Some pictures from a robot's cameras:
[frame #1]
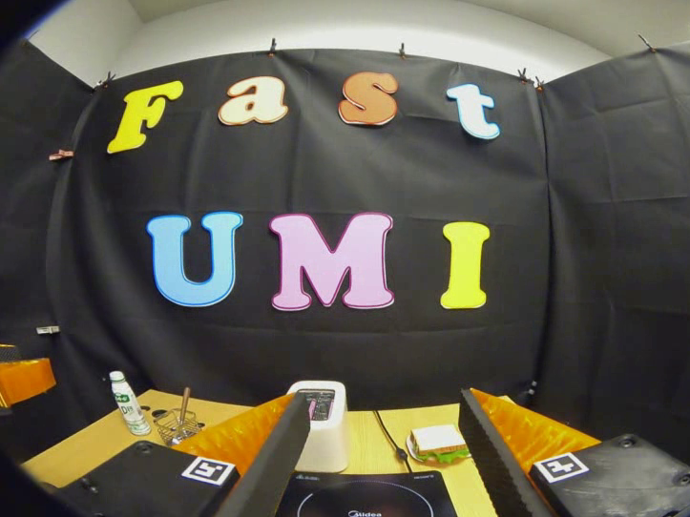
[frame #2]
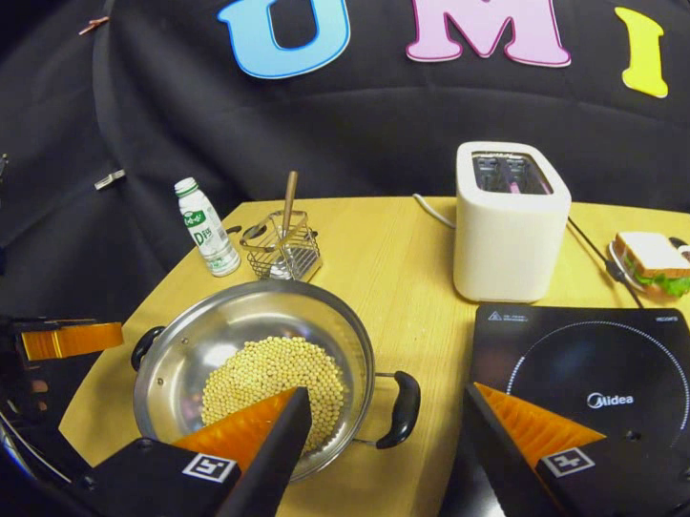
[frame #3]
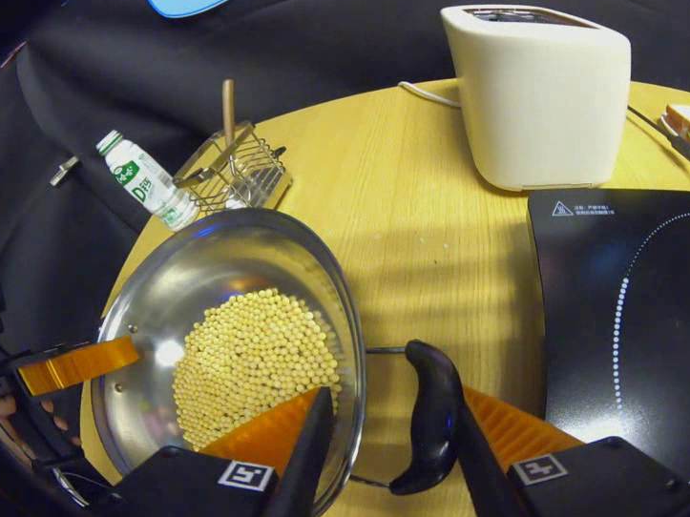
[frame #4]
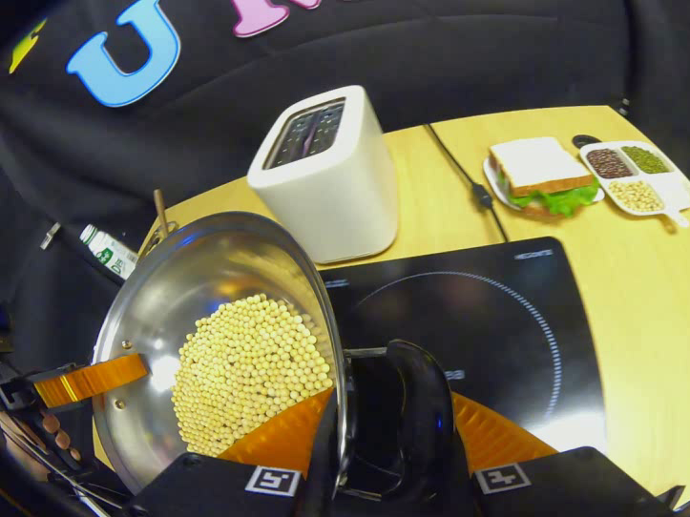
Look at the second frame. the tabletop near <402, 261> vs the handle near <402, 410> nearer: handle
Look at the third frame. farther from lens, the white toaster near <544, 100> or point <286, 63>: point <286, 63>
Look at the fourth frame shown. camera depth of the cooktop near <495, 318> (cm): 21.9
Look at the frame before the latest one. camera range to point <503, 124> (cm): 18.0
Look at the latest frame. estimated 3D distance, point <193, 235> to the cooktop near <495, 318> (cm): 25.4
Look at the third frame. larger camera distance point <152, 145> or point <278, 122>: point <152, 145>
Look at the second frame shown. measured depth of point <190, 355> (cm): 35.0
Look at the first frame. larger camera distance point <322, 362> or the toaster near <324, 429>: point <322, 362>
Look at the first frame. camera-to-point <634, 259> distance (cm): 59.3
